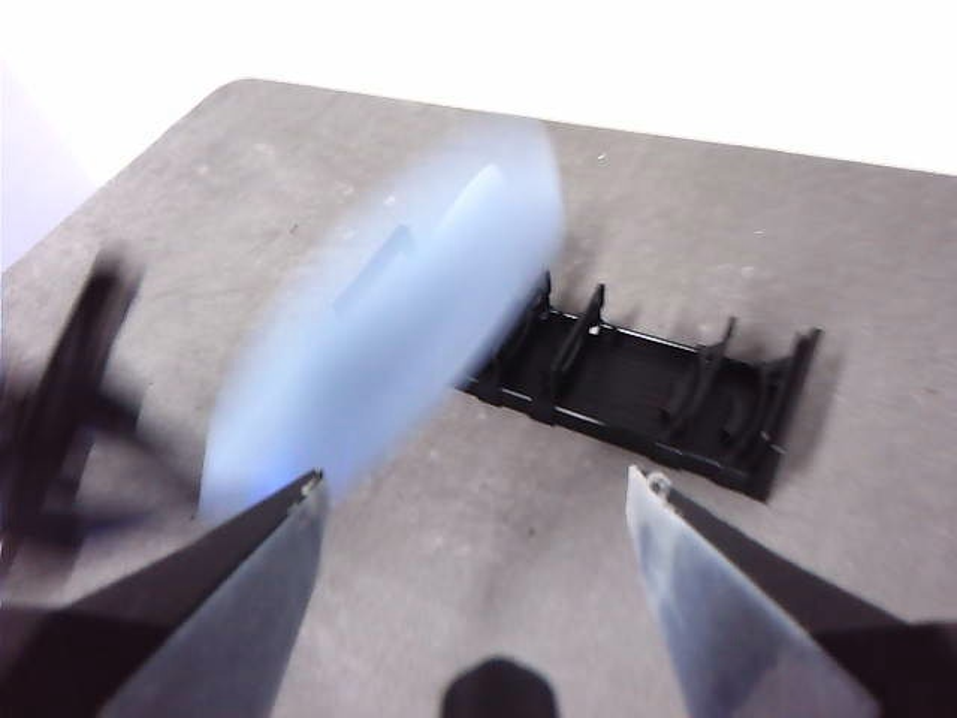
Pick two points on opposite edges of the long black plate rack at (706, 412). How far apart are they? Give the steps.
True size ≈ 25.1 cm
Opposite edges: (519, 318), (791, 415)
Size in the image = √((791 - 519)² + (415 - 318)²) = 289 px
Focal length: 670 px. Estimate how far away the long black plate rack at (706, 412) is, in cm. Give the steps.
Distance = focal length · true size / size in the image = 670 · 25.1 / 289 = 58.2 cm
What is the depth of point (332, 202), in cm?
82.9
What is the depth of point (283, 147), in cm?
91.6
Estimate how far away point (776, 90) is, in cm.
70.1
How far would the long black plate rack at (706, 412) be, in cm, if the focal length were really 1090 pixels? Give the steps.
Distance = focal length · true size / size in the image = 1090 · 25.1 / 289 = 94.7 cm
